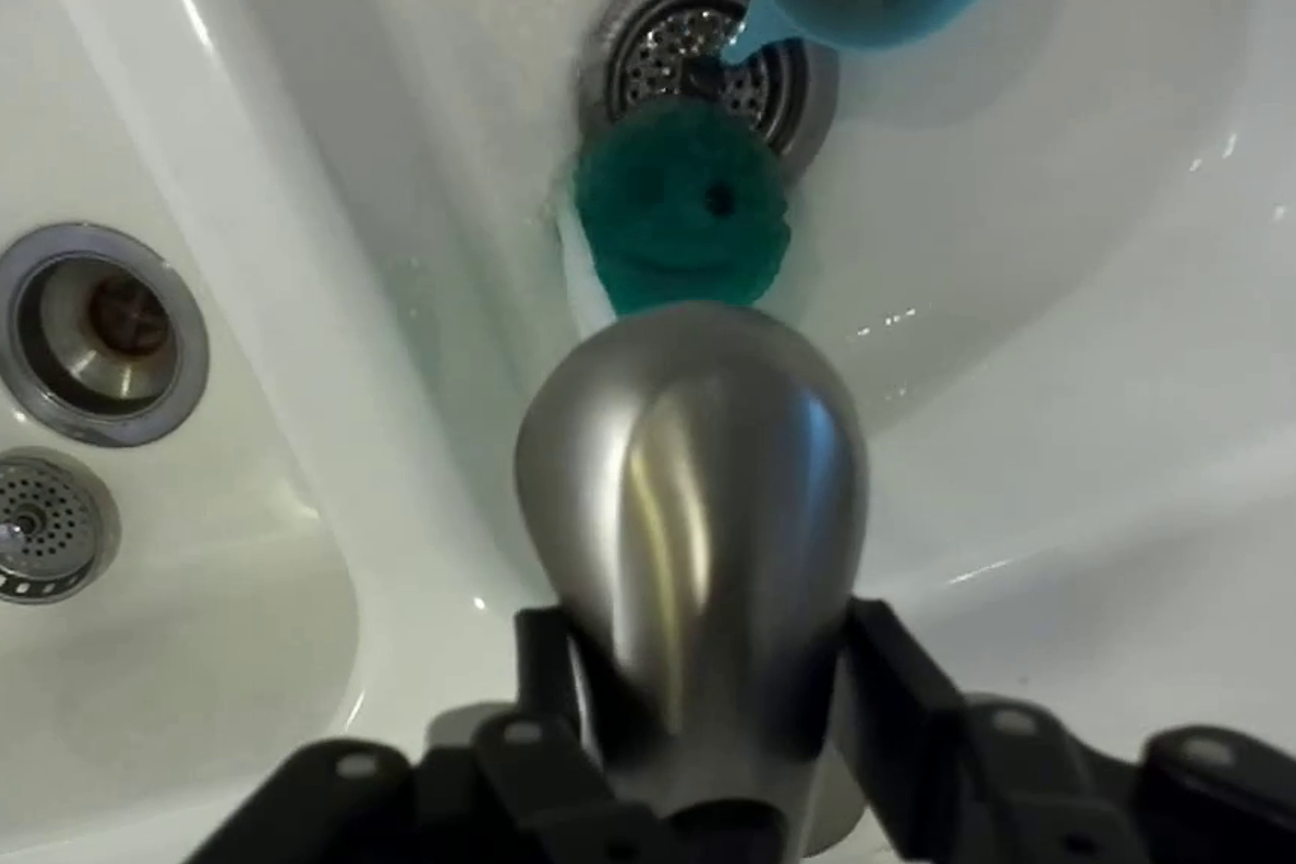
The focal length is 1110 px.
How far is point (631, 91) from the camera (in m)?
0.49
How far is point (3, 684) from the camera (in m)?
0.58
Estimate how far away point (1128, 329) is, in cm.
44.5
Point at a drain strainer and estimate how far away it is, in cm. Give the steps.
Location: (18, 510)
Edges: (22, 455), (22, 602)
Apparent size = 602 - 455 = 147 px
True size ≈ 7.8 cm
Distance = focal length · true size / apparent size = 1110 · 7.8 / 147 = 58.9 cm
